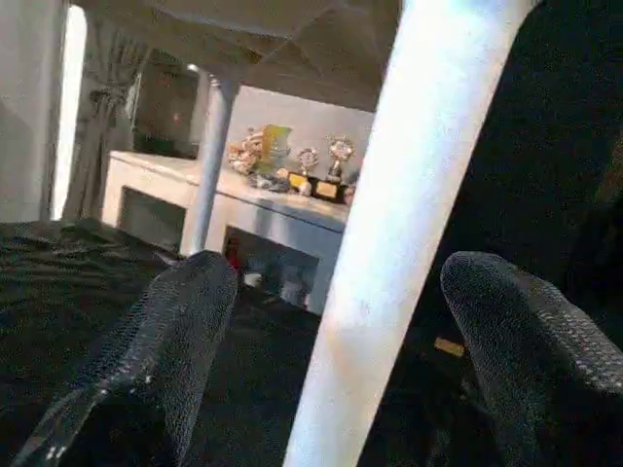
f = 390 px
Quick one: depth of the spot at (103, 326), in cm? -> roughly 48.7 cm
